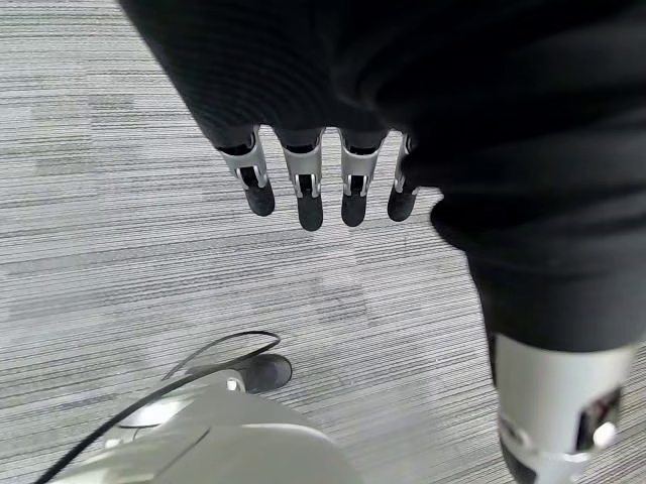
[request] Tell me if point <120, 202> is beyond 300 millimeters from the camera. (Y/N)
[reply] Y
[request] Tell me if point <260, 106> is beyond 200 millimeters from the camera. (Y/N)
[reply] N
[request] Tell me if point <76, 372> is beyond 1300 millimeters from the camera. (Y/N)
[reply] N
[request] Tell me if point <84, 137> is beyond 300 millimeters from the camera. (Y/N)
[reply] Y
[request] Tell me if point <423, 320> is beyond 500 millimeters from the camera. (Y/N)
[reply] Y
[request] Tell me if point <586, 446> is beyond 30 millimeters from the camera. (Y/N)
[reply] Y
